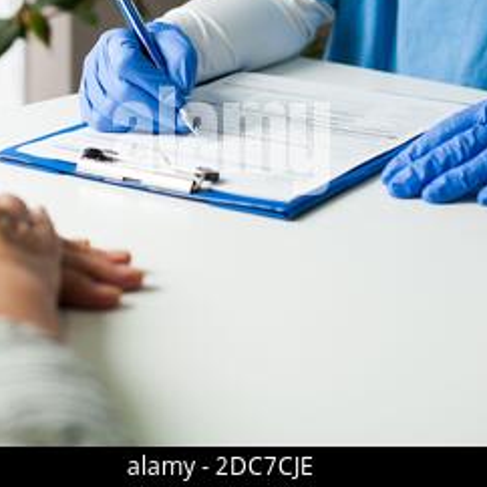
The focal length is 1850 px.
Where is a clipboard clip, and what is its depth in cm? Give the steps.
Location: (143, 174)
Edge pixels: (79, 161), (214, 184)
Span in the image = √((214 - 79)² + (184 - 161)²) = 137 px
Real span ≈ 9.5 cm
Distance from the camera = focal length × real span / span in the image = 1850 × 9.5 / 137 = 128.3 cm
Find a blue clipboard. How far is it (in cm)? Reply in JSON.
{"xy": [208, 194], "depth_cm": 126.4}
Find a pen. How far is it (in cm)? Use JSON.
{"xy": [145, 41], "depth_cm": 146.2}
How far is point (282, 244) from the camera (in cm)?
120.4
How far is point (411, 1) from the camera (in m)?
1.74
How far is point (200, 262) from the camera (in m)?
1.17
